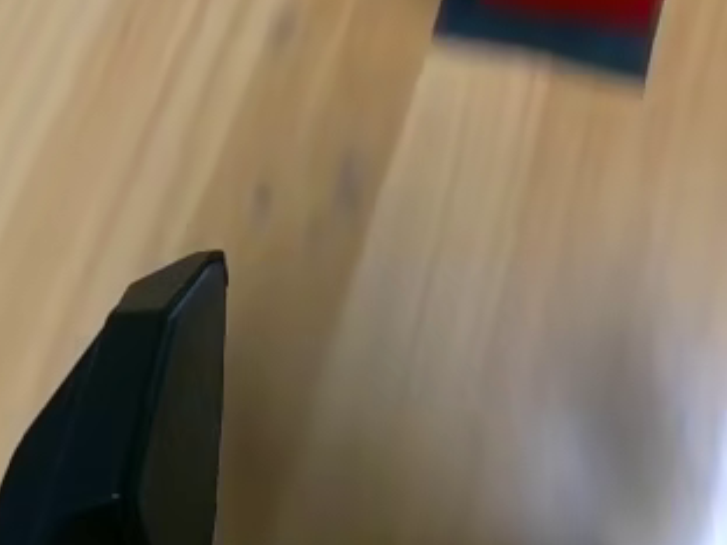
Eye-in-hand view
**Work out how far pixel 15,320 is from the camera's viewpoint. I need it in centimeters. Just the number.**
19.7

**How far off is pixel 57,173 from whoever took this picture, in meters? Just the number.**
0.207

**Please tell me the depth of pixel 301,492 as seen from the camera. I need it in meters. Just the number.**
0.183

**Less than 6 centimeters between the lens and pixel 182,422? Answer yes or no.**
No

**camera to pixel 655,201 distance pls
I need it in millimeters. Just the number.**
195

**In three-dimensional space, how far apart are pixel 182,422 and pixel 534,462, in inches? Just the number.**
4.0

